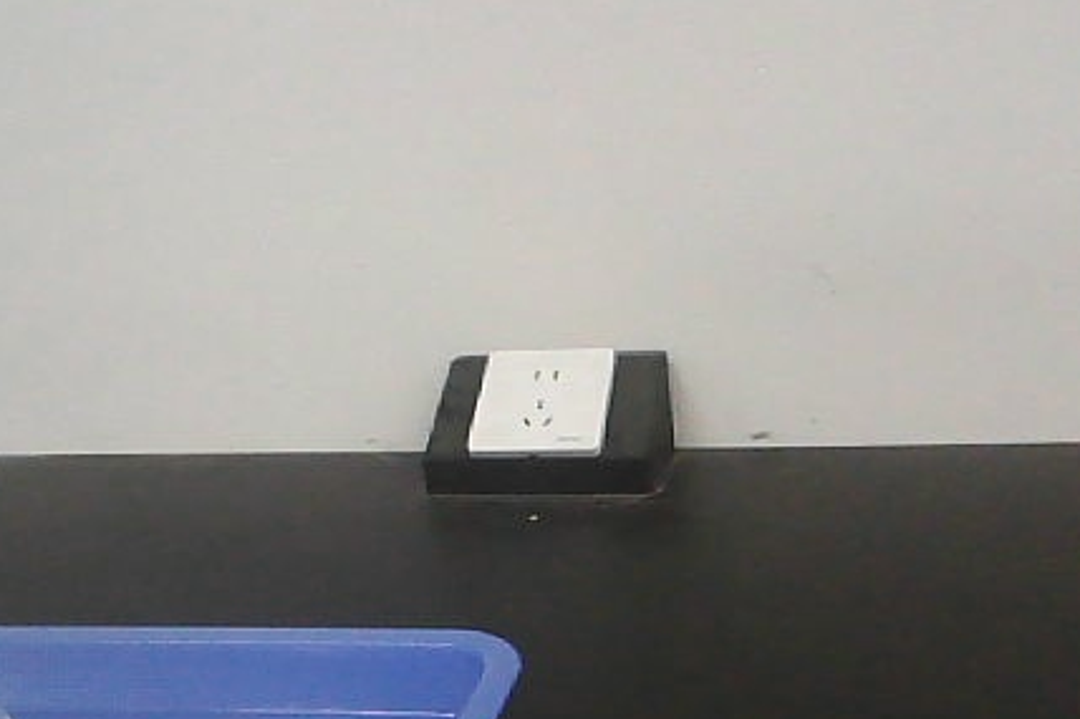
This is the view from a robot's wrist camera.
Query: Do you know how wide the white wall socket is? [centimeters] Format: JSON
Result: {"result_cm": 8.6}
